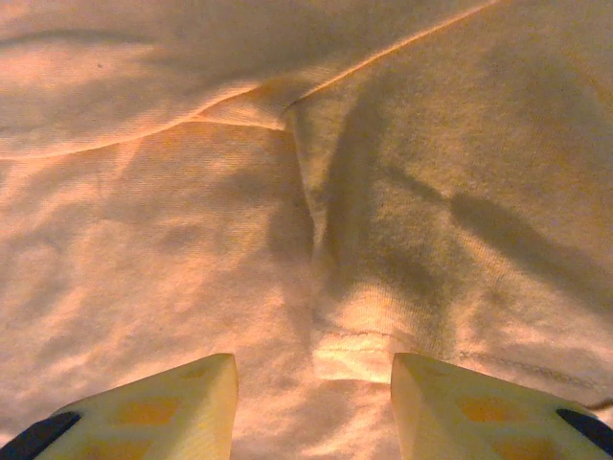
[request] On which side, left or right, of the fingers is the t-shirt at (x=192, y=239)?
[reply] Compared with the jaws, the t-shirt at (x=192, y=239) is off to the left.
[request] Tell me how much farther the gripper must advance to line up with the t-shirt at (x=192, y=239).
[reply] Measured along the approach axis, the fingertips are short of the t-shirt at (x=192, y=239) by 4.4cm.
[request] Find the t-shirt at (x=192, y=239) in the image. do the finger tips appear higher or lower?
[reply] The finger tips are lower in the image.
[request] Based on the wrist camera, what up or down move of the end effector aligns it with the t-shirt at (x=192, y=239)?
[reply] Viewed through the wrist-mounted camera, the t-shirt at (x=192, y=239) is displaced vertically from the gripper's boresight by 1.5cm up.
